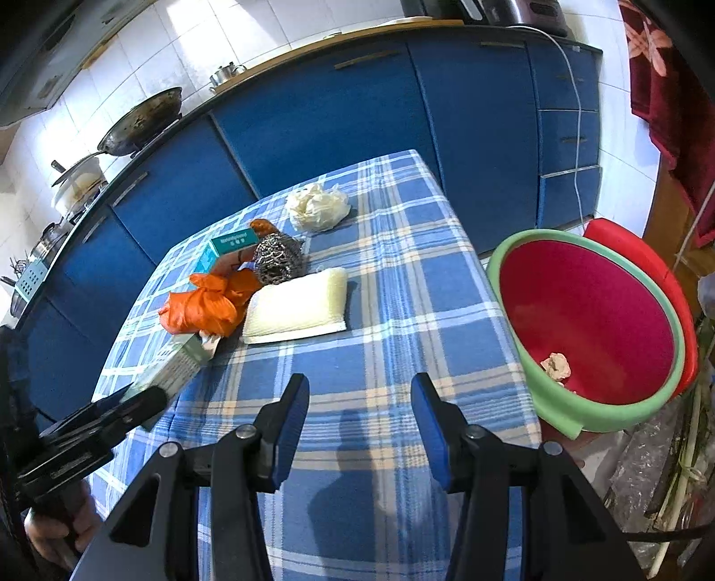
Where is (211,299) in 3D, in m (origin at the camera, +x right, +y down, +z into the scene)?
(-0.124, -0.009, 0.207)

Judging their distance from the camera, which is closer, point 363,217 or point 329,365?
point 329,365

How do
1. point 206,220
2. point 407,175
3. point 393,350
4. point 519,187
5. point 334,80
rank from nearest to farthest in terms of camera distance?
point 393,350, point 407,175, point 334,80, point 206,220, point 519,187

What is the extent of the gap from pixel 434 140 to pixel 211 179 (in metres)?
0.561

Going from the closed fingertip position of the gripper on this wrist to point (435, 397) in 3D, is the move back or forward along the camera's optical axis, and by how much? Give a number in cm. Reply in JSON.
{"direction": "back", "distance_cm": 3.2}

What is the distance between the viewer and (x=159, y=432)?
0.187 metres

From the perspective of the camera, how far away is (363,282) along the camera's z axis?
0.222 metres

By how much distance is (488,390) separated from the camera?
13.6 cm

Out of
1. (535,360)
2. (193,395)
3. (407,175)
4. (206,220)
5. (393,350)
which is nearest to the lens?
(393,350)

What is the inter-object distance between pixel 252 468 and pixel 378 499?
0.084 metres

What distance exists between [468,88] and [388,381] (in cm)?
72.7

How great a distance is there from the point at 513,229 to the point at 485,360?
90.0 cm

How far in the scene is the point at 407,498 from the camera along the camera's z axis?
114 millimetres

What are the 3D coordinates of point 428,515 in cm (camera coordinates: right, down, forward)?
(3.5, 10.2, 10.4)

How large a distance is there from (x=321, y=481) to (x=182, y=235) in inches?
28.50

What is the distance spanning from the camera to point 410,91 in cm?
48.0

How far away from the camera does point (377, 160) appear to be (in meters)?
0.388

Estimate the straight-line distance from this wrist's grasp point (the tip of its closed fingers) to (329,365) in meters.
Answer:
0.056

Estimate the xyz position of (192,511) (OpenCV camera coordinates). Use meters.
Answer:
(-0.048, 0.058, 0.052)

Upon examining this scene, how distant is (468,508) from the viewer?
48 mm

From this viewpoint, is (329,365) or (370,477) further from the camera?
(329,365)

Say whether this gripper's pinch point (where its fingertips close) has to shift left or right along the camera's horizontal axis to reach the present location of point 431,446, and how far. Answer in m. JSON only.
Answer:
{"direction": "right", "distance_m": 0.024}

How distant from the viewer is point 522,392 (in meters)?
0.127

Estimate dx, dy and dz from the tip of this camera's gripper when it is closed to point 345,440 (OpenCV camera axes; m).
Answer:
(-0.009, 0.038, 0.016)

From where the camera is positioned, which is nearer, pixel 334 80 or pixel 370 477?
pixel 370 477

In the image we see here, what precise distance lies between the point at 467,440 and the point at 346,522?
9.2cm

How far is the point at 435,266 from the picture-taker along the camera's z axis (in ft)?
0.675
